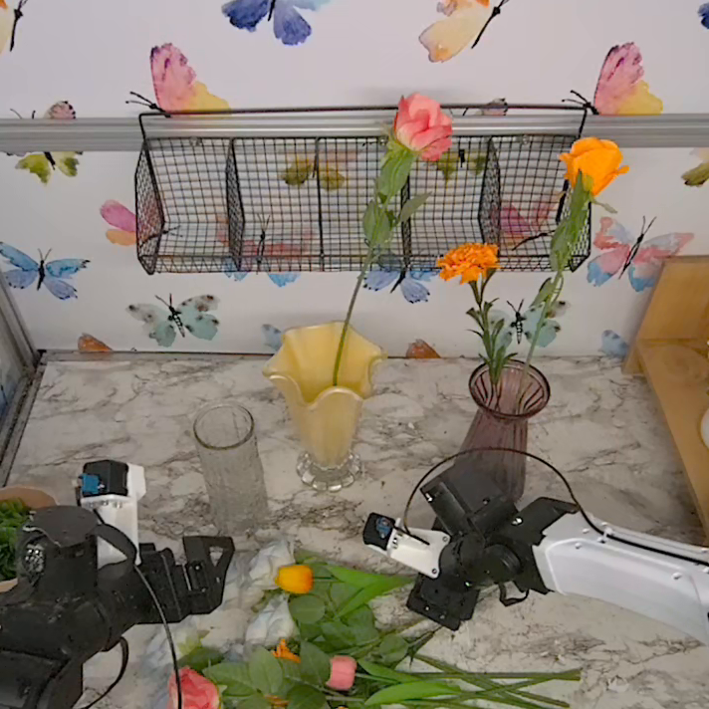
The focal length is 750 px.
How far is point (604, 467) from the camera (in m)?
1.100
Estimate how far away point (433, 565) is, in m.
0.828
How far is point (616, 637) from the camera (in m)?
0.930
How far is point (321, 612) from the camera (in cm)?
91.7
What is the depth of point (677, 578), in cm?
54.0
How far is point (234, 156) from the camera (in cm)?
96.3
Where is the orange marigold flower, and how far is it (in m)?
(469, 262), 0.843 m
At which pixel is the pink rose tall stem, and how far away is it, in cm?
(424, 129), 81.2 cm
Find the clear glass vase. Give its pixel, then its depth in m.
(225, 432), 0.951 m
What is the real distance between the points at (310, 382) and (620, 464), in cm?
47.7
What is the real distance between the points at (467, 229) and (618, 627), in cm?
55.7
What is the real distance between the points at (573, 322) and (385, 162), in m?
0.463
